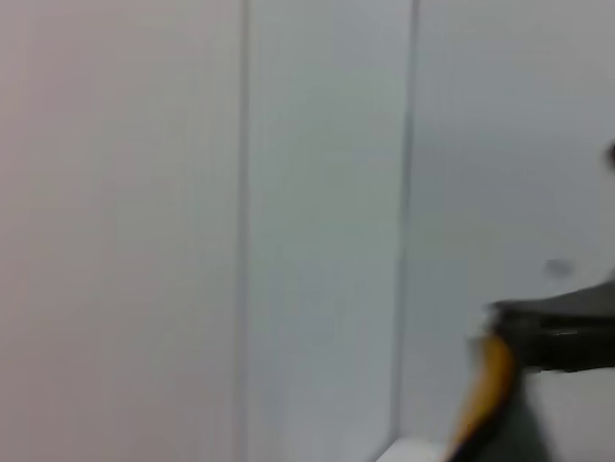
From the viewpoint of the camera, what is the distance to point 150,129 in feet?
1.422

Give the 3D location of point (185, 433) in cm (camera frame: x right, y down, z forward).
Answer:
(-8.7, 14.5, 49.6)

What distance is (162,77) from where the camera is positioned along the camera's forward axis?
0.441 metres

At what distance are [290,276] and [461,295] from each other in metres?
0.325

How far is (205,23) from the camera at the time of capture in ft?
1.557

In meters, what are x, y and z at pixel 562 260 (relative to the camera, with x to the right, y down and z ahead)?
(0.297, 0.034, 0.813)

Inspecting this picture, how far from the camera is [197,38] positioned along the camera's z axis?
0.468 metres

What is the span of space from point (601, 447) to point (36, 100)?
2.418 ft

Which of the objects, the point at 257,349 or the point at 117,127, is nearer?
the point at 117,127

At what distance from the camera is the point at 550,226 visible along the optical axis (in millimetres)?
815

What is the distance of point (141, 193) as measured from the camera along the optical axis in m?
0.430

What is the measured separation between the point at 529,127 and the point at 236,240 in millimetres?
436

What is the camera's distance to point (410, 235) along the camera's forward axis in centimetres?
87.8

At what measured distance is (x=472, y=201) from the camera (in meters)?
0.850

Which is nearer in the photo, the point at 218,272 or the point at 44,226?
the point at 44,226

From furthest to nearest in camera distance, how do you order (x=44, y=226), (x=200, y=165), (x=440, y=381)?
(x=440, y=381) > (x=200, y=165) > (x=44, y=226)

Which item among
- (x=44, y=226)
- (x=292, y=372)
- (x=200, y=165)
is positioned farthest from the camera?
(x=292, y=372)

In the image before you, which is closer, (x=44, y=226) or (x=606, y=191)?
(x=44, y=226)

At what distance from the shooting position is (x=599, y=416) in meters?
0.812

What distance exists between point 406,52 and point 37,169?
57.2cm

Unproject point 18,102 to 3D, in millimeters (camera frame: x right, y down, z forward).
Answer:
(-140, -62, 343)

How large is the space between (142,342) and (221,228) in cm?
11.0

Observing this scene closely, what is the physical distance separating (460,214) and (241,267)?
1.298 feet
